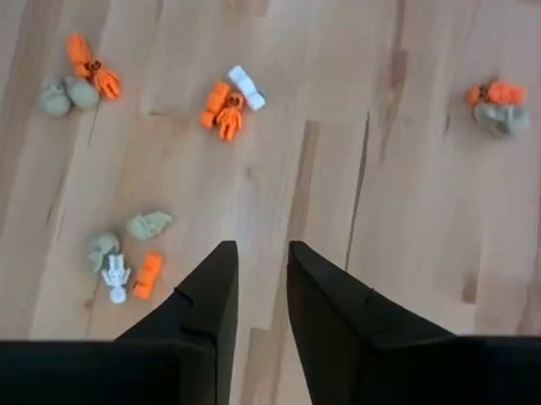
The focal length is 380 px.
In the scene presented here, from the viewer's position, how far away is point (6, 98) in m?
0.299

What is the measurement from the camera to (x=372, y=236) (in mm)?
276

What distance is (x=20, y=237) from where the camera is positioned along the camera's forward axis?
0.283 meters

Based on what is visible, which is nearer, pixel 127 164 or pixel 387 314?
pixel 387 314

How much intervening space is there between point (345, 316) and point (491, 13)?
31.6 centimetres

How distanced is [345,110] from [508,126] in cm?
10.6

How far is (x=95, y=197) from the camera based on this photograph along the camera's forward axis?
285 millimetres

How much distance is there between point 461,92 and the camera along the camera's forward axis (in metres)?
0.289

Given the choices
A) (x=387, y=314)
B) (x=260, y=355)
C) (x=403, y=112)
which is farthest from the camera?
(x=403, y=112)

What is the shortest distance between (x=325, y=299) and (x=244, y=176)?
0.214 meters

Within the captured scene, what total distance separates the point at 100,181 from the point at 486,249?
281 millimetres

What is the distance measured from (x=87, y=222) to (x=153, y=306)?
0.271ft

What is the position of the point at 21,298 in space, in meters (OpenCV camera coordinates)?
(-0.190, 0.074, 0.276)

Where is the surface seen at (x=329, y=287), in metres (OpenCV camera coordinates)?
(0.012, 0.017, 0.080)

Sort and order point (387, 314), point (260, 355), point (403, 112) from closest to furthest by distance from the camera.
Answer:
point (387, 314) → point (260, 355) → point (403, 112)

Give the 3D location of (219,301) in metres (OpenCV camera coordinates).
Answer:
(-0.010, 0.018, 0.071)

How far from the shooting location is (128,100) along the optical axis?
0.969ft

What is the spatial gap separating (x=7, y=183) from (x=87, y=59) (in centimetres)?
11.9

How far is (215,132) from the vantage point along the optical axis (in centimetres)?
29.0

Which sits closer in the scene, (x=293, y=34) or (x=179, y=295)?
(x=179, y=295)

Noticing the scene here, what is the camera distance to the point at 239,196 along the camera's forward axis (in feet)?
0.927

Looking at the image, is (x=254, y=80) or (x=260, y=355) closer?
(x=260, y=355)

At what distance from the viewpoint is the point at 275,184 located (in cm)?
28.3
